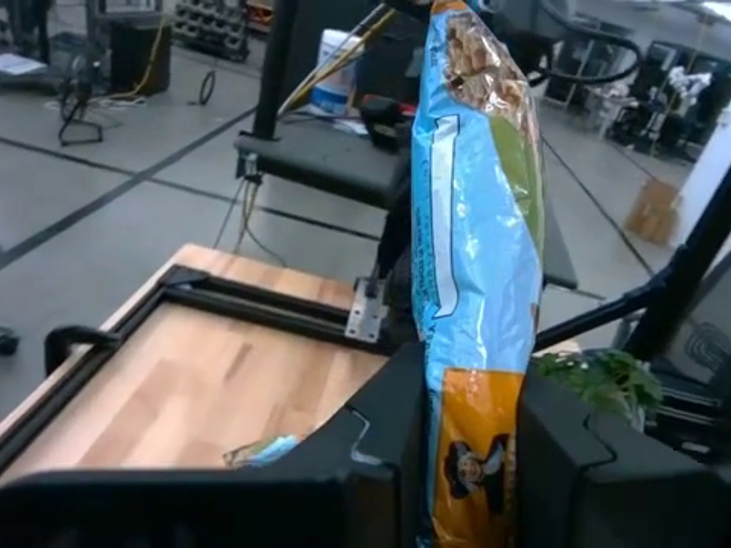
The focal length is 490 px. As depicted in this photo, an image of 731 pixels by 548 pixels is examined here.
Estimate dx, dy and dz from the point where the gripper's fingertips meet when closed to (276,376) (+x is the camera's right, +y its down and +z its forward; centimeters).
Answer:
(-13.9, 12.0, 57.5)

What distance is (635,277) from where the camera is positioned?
3.351 metres

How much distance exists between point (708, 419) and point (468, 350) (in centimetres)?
91.6

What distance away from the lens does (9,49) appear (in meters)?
3.640

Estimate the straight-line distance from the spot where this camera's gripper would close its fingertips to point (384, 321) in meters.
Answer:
0.686

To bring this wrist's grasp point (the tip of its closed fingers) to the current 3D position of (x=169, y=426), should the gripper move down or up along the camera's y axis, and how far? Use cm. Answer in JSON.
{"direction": "down", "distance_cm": 15.5}

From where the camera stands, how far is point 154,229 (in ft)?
8.284

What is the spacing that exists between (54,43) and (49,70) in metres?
0.329

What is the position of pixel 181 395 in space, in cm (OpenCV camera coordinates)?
(-22.2, 14.8, 62.2)

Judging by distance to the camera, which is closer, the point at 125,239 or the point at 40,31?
the point at 125,239

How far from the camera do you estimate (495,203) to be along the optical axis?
0.091 metres

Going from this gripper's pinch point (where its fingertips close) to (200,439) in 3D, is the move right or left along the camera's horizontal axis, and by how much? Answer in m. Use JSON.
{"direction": "left", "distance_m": 0.206}

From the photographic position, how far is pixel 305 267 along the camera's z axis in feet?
8.498

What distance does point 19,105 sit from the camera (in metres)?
3.371

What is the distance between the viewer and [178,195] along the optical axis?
288.2 centimetres

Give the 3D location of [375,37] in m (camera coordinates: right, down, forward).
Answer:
(0.026, -0.553, 1.157)

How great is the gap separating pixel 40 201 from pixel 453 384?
2.909 meters

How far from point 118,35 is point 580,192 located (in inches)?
161.96

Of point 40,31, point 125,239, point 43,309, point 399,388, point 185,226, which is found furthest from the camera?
point 40,31

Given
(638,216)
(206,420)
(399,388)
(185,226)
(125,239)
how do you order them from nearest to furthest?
(399,388), (206,420), (125,239), (185,226), (638,216)

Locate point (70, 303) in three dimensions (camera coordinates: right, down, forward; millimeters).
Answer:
(-1099, 112, 1943)

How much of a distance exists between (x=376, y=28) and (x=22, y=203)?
2116 millimetres

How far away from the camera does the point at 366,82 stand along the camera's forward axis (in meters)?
1.326

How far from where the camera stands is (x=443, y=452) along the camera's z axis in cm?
8.1

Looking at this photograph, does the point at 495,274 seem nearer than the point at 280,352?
Yes

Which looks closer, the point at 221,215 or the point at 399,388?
the point at 399,388

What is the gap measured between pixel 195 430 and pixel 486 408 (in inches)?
22.47
